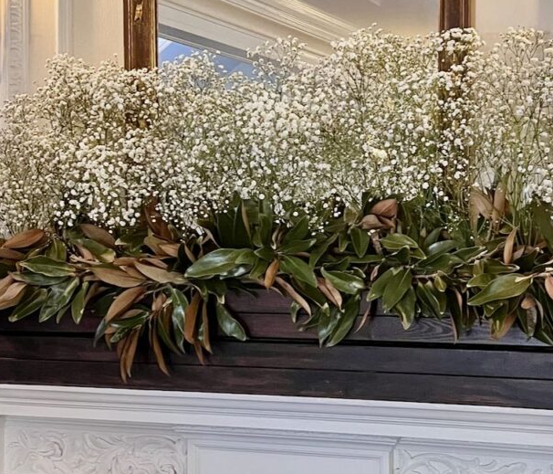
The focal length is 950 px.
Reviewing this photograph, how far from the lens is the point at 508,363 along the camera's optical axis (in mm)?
1687

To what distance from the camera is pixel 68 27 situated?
2324 millimetres

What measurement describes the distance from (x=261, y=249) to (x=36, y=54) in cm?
93

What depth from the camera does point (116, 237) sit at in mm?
2019

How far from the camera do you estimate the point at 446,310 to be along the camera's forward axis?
5.55ft

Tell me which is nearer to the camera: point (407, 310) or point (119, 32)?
point (407, 310)

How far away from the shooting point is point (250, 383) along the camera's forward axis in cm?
187

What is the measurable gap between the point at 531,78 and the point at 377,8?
47cm

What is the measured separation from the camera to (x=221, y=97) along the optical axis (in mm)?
1881

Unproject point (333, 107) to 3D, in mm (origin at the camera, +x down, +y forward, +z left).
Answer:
(-244, 1772, -107)

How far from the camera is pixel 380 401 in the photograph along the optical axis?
1.77m

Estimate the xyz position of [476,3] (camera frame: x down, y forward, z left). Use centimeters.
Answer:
(-49, 196, -42)

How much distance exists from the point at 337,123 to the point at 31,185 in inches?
26.4

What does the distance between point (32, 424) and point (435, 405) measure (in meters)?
0.97

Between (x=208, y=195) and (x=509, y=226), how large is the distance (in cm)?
57

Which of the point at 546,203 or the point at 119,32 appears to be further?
the point at 119,32

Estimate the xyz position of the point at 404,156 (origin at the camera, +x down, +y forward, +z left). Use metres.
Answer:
(-0.15, 1.73, -0.24)

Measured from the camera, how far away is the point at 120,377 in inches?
77.8

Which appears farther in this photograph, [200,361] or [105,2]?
[105,2]

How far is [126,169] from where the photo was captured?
190 centimetres

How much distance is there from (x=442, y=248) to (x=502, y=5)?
0.60 meters
